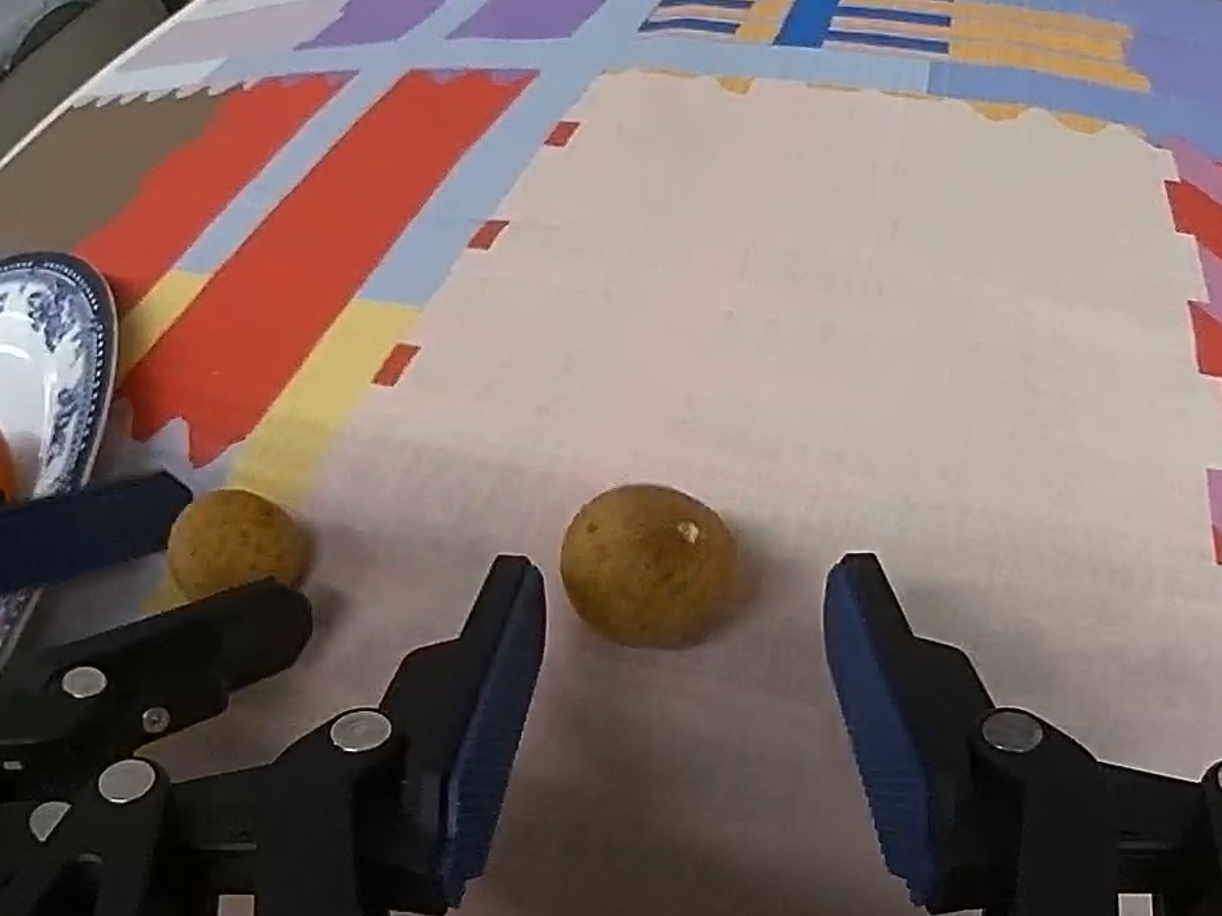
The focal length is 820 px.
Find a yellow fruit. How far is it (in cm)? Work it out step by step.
Pixel: (645, 553)
Opposite edges: (560, 566), (735, 566)
Size in pixels = 735 - 560 = 175 px
Real size: about 2.8 cm
Distance = focal length * real size / size in pixels = 820 * 2.8 / 175 = 13.1 cm
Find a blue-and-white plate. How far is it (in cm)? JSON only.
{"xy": [17, 337], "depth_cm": 21.1}
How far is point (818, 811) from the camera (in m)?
0.11
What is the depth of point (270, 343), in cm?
20.1
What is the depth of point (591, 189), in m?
0.23
